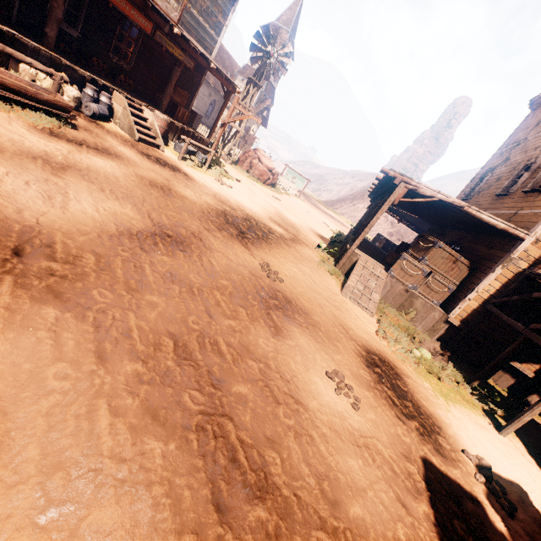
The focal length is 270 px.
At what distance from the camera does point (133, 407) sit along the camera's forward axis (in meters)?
2.00

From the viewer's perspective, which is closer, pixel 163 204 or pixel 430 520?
pixel 430 520

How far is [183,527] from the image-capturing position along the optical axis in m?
1.60

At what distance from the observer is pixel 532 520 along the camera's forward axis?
12.1 ft

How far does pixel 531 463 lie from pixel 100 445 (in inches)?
296

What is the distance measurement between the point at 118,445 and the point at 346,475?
204 cm

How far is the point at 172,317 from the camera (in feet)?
9.91

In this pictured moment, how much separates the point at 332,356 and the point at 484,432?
3.67 meters

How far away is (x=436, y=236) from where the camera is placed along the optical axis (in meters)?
15.2

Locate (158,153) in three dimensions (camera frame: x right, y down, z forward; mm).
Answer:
(-3956, -4135, 9555)

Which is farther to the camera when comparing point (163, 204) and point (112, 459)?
point (163, 204)

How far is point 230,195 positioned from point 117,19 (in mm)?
7279

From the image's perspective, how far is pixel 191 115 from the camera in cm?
1504

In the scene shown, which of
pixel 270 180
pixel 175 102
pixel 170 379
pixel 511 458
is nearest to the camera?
pixel 170 379

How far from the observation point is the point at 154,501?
1615mm

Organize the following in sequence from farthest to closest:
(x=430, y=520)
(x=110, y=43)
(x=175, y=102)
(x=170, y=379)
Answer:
1. (x=175, y=102)
2. (x=110, y=43)
3. (x=430, y=520)
4. (x=170, y=379)

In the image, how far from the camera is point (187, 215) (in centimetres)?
591

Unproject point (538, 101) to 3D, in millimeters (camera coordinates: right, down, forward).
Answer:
(14125, -8948, 14281)

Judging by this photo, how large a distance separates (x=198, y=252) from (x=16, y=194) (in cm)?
240

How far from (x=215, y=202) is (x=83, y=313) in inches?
254

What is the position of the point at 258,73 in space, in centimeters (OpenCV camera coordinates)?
(-78, -1251, 1714)

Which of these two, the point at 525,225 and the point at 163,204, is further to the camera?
the point at 525,225

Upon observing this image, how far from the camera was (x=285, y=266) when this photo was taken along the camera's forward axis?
22.6ft
